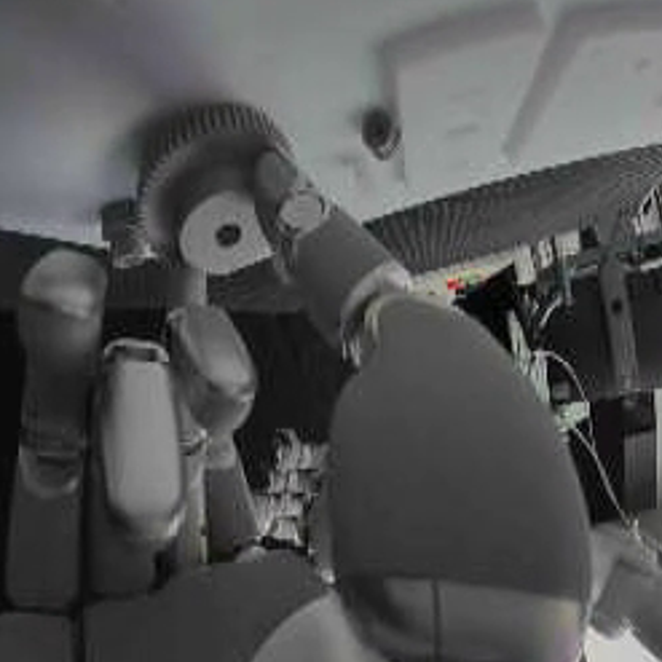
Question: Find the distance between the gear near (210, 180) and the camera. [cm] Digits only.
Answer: 11.4

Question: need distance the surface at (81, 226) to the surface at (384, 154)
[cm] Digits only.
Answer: 13.4

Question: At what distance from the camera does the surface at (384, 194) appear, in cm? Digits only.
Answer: 22.6

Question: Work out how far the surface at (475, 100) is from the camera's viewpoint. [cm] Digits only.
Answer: 12.7

